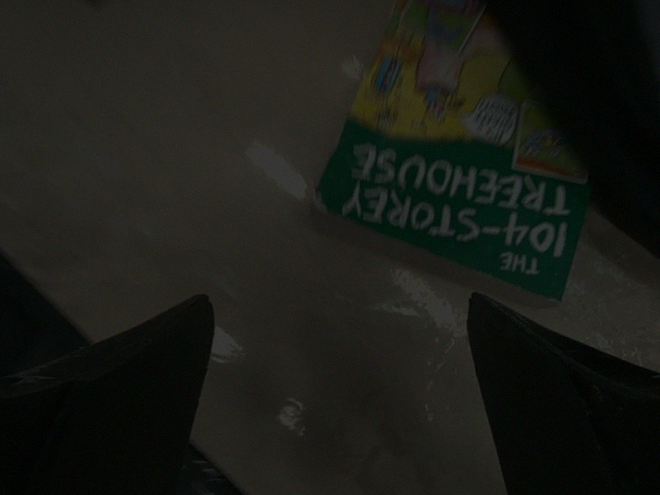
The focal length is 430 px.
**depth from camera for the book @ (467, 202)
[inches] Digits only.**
8.3

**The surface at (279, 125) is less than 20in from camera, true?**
yes

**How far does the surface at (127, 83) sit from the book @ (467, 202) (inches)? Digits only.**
8.0

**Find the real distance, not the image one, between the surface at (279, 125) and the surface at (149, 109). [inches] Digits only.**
3.0

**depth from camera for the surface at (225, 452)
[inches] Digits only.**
8.3

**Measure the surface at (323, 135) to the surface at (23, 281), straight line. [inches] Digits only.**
7.0

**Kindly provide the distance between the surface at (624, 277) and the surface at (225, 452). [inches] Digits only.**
8.9

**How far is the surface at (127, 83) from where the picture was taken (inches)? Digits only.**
10.0

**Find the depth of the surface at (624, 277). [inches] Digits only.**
8.8

